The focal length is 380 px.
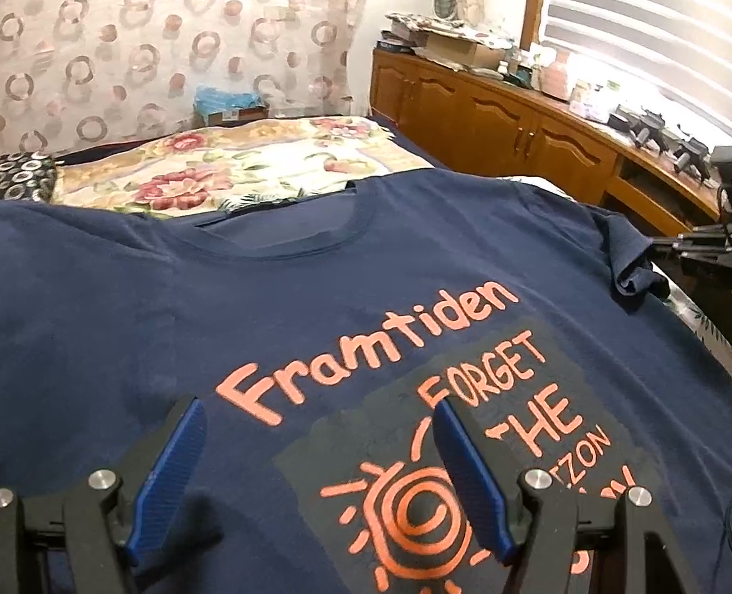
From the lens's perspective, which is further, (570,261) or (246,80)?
(246,80)

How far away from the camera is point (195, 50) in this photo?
1.435m

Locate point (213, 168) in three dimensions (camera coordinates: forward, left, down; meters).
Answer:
(0.962, 0.417, -0.362)

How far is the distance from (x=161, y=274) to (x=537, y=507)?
0.740 ft

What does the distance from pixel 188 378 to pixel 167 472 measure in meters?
0.103

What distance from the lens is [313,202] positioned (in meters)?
0.310

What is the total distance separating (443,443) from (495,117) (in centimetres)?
163.7

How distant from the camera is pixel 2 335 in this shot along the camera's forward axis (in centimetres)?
10.4

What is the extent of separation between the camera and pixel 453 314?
0.232m

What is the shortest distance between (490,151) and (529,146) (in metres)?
0.210

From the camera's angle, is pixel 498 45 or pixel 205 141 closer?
pixel 205 141

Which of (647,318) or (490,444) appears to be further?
(647,318)

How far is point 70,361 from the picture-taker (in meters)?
0.132

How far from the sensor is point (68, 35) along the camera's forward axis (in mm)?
1011

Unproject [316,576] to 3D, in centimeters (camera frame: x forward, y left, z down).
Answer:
(11.4, 1.5, 10.5)

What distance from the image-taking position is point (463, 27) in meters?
1.615

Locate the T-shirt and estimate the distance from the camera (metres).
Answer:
(88, 337), 0.149 metres

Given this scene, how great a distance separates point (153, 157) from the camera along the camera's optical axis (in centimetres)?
99.0
